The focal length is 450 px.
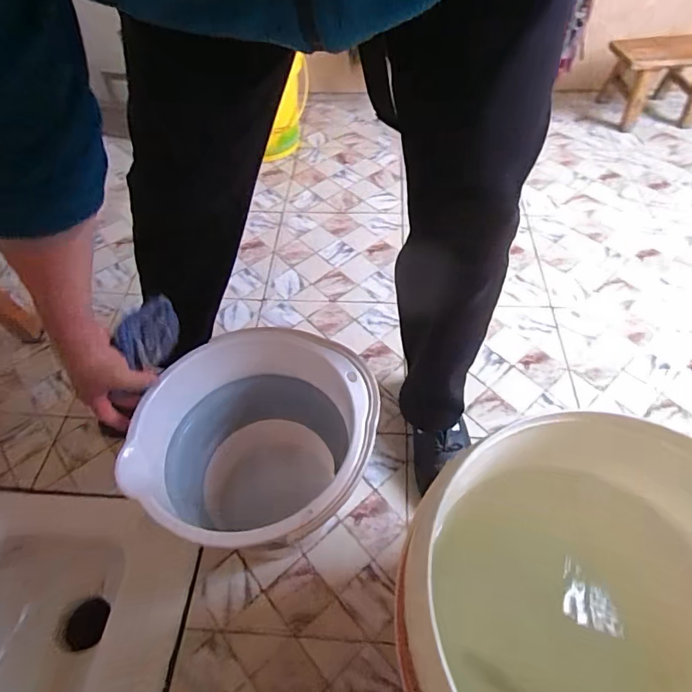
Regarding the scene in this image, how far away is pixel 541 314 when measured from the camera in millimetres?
932

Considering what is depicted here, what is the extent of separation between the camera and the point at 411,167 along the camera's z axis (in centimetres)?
46.0

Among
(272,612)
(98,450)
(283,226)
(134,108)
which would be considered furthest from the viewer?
(283,226)

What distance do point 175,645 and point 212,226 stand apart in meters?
0.560

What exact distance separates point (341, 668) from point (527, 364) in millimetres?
580

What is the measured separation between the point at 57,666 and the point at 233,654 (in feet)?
1.110

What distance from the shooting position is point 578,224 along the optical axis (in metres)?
1.091

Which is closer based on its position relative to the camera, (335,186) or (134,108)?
(134,108)

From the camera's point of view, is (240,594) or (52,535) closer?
(240,594)

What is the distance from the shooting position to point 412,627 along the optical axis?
1.098ft

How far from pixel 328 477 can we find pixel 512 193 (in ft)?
1.599

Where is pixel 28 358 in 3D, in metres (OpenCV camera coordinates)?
(-0.619, 0.025, 0.886)

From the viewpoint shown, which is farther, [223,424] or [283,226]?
[283,226]

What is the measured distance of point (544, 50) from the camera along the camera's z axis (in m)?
0.360

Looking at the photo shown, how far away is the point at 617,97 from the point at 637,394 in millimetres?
1008

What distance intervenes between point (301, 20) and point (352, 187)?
1.056m

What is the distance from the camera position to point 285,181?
3.993 ft

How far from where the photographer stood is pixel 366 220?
3.682ft

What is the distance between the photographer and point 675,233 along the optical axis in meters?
1.060

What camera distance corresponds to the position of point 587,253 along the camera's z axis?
3.388 ft

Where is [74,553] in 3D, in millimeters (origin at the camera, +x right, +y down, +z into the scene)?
(-469, 358, 783)

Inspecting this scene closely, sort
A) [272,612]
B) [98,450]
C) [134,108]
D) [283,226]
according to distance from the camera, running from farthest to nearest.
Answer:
[283,226]
[98,450]
[272,612]
[134,108]

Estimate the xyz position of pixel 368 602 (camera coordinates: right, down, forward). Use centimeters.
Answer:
(3.1, 35.2, 62.3)
